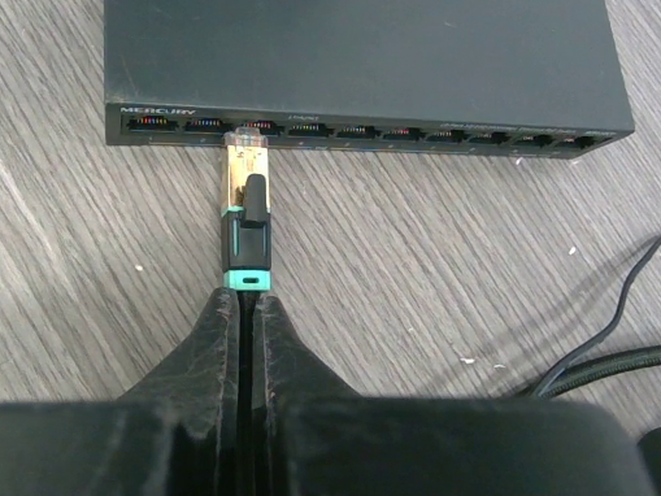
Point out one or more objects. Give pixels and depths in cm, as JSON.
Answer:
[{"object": "plug", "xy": [248, 201], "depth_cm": 13.9}]

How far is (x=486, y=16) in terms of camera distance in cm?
17.4

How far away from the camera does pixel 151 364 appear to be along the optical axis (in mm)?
140

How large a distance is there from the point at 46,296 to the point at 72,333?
1.1 centimetres

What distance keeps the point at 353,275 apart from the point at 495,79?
7.0cm

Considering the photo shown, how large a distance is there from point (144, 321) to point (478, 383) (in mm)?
99

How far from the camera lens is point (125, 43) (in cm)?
13.1

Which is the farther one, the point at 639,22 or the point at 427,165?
the point at 639,22

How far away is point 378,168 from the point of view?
0.583 feet

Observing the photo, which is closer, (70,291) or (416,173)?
(70,291)

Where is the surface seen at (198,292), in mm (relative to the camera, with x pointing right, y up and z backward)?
(-36, -12, -149)

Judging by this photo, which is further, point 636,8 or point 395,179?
point 636,8

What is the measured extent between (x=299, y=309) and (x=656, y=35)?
18.8 centimetres

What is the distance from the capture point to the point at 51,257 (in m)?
0.137

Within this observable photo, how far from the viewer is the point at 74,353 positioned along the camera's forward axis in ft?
0.438

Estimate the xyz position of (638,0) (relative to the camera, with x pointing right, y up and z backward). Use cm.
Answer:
(12.2, 9.9, -23.9)

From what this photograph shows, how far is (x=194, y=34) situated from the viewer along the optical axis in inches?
5.44

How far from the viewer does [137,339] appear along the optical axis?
5.51 inches
